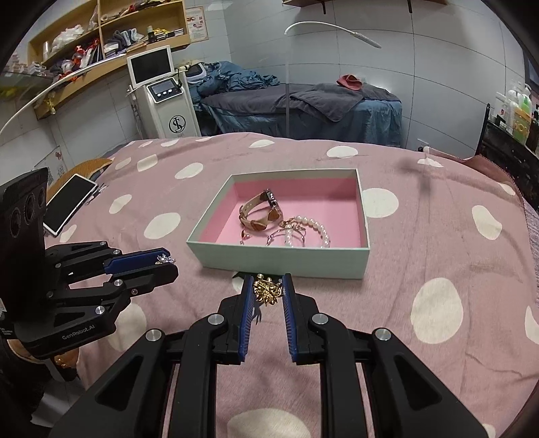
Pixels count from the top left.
Could you tell me the width of the rose-gold watch?
Approx. 2.2 inches.
Who is nearer to the camera, the rose-gold watch or the white machine?
The rose-gold watch.
